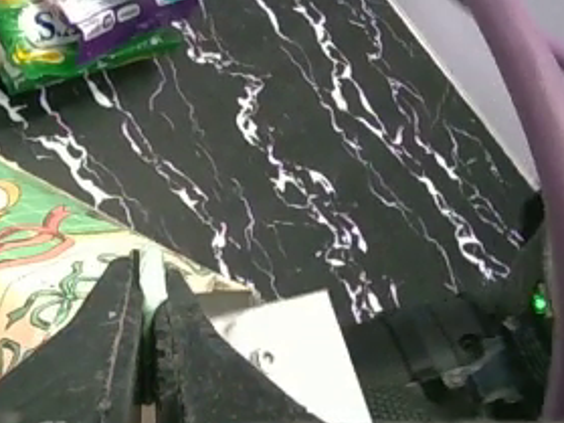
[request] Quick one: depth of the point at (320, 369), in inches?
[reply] 6
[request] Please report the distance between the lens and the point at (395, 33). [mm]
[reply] 779
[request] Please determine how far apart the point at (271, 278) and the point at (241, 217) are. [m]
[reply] 0.05
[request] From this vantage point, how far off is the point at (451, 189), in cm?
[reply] 73
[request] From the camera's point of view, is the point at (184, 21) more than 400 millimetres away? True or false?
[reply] True.
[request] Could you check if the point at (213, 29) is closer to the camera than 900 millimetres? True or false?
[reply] True.
